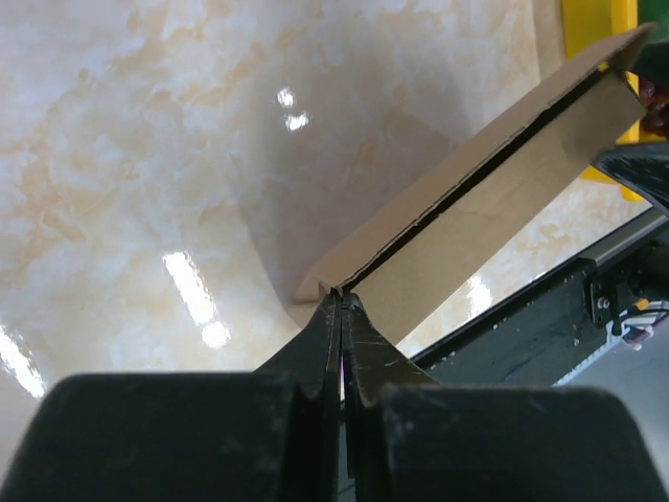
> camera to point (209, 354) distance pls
271 millimeters
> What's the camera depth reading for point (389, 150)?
297 millimeters
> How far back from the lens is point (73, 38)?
201 millimeters
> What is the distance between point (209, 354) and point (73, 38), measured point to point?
193 millimeters
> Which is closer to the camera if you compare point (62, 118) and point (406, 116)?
Point (62, 118)
